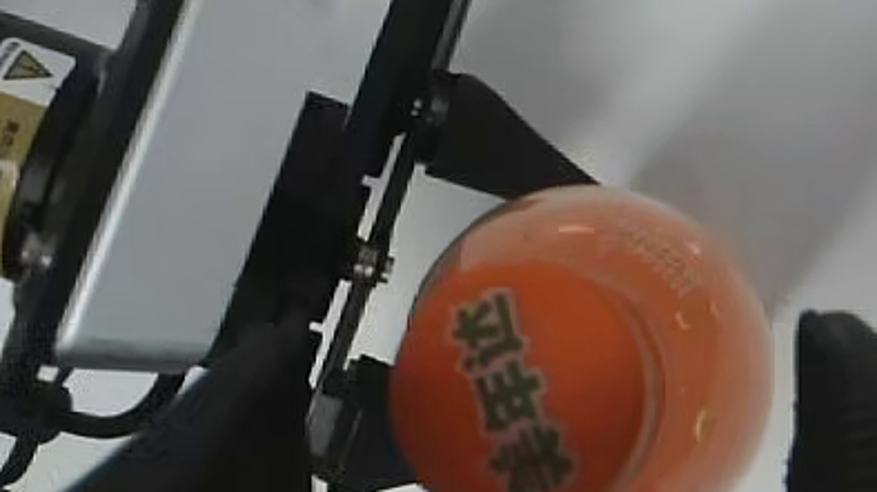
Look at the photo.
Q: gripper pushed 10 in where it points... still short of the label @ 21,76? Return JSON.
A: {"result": false}
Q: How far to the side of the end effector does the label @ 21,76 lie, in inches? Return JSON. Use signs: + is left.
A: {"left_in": 5}
